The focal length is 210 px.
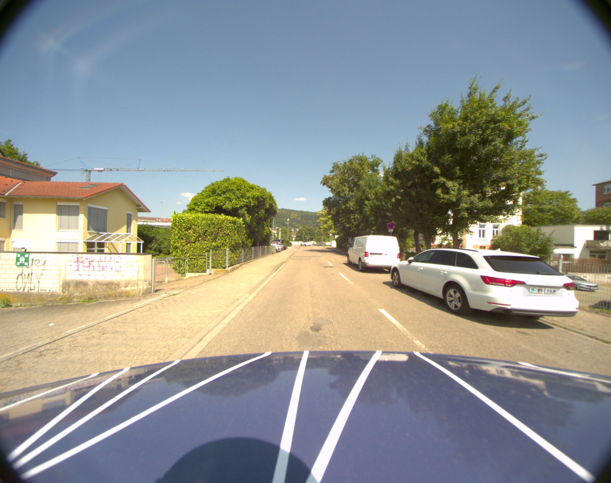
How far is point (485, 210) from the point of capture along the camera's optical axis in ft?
30.3

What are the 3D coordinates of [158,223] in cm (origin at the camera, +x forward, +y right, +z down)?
(3614, -2494, -336)

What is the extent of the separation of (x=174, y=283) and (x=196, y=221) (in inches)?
122

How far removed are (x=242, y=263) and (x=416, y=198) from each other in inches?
419

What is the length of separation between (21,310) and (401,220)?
16.5 metres

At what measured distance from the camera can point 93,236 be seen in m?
19.4

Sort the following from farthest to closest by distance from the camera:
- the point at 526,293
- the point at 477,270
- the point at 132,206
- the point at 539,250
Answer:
the point at 539,250, the point at 132,206, the point at 477,270, the point at 526,293

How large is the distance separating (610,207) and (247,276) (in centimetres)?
7066

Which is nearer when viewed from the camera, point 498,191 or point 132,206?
point 498,191

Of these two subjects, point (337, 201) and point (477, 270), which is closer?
point (477, 270)

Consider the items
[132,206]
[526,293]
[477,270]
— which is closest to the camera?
[526,293]

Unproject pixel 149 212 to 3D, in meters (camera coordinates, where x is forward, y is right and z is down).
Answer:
(25.24, -18.46, -3.64)

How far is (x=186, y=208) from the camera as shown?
42.3ft

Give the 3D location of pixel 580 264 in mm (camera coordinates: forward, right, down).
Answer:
(26075, 33311, 2532)

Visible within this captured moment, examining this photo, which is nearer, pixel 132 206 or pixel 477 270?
pixel 477 270

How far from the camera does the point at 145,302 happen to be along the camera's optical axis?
5.87 m

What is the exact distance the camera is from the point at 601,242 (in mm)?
30921

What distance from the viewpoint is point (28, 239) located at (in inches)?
730

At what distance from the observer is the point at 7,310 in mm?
5909

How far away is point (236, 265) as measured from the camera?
12.0 metres

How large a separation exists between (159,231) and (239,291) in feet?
90.7

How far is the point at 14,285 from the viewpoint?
597 centimetres

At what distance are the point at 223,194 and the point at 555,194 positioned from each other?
8335 centimetres
